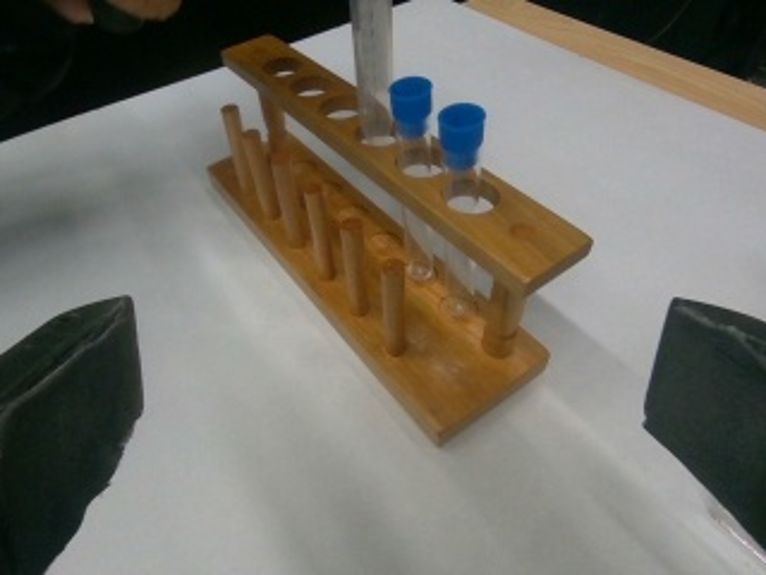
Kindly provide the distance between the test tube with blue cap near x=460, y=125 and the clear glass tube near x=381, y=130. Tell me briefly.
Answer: Estimated: 60 millimetres.
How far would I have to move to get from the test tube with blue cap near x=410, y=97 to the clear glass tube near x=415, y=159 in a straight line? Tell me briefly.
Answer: About 33 millimetres, straight-line.
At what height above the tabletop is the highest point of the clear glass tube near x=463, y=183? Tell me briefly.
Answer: It reaches 102 millimetres.
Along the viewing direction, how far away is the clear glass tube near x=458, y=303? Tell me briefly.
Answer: Somewhere near 254 millimetres.
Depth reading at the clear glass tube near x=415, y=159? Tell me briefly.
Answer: Estimated at 222 millimetres.
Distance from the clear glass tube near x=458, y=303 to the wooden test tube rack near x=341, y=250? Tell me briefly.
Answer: Somewhere around 74 millimetres.
